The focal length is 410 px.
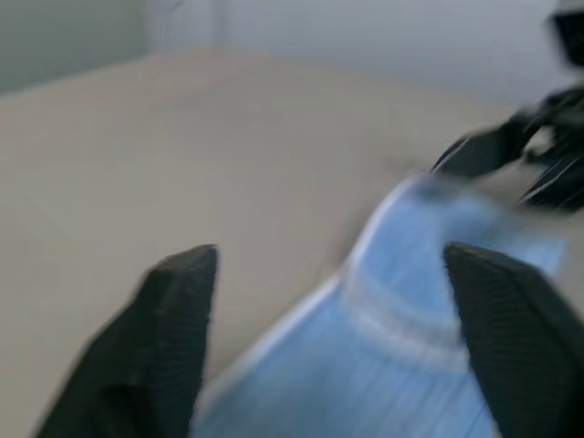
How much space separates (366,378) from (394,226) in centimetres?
11.2

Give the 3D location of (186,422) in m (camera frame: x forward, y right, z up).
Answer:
(0.074, -0.019, -0.037)

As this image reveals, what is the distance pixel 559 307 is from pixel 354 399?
0.457ft

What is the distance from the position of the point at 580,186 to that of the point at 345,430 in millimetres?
182

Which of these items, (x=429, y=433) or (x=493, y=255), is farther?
(x=429, y=433)

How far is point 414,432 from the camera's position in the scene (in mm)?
175

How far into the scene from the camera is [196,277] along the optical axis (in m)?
0.085

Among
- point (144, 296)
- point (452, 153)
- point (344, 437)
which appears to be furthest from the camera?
point (452, 153)

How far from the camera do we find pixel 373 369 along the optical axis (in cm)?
20.1

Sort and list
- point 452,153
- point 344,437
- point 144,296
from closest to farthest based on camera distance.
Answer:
point 144,296, point 344,437, point 452,153

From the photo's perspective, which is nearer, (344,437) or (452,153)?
(344,437)

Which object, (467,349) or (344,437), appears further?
(344,437)

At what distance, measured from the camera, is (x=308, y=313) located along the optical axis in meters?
0.228

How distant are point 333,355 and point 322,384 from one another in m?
0.017

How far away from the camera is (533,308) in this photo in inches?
2.65

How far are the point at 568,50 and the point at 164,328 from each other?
0.885ft

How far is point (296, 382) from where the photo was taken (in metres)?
0.194

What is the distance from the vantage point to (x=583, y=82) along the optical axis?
9.63 inches

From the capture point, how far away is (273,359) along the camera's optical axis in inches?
8.05

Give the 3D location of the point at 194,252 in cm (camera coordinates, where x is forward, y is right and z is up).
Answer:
(10.0, -2.4, -0.8)

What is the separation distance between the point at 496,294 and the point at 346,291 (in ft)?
0.542

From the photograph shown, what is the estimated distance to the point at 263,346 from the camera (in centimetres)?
21.2

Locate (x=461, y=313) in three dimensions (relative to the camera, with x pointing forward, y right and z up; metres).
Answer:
(0.094, 0.039, -0.022)
